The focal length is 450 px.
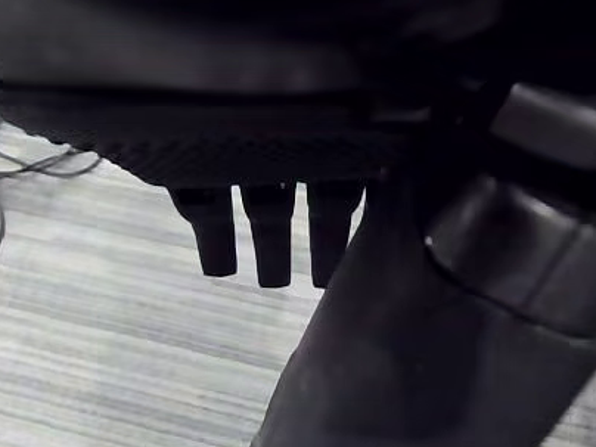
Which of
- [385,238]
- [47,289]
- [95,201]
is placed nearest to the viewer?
[385,238]

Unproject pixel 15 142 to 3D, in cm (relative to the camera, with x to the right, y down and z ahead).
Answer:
(-55.8, -15.5, 93.0)

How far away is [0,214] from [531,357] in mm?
936

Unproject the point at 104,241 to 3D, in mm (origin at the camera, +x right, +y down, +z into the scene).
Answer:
(-336, 34, 785)

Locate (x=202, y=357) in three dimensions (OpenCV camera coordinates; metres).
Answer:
(-0.144, 0.203, 0.654)

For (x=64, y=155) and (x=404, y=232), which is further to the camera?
(x=64, y=155)

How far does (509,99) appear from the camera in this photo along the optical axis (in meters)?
0.05

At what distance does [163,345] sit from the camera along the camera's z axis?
0.66 metres

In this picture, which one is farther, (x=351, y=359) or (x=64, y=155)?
(x=64, y=155)

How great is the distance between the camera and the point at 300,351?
3.45 inches

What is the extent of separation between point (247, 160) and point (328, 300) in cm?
3.0

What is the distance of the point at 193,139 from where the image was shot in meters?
0.06

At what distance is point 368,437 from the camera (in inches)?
2.82

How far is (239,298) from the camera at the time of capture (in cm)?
72.4

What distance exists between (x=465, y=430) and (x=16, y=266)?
838 millimetres

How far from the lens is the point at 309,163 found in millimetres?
65

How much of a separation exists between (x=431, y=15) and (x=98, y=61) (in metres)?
0.03

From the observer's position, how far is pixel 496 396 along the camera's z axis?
6.1 centimetres

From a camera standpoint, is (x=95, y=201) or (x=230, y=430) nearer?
(x=230, y=430)

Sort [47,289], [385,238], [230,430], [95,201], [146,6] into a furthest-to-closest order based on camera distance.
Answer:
[95,201]
[47,289]
[230,430]
[385,238]
[146,6]

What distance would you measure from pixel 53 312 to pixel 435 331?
0.76 m

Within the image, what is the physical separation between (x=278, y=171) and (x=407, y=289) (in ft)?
0.09

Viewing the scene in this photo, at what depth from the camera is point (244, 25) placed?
1.80 inches
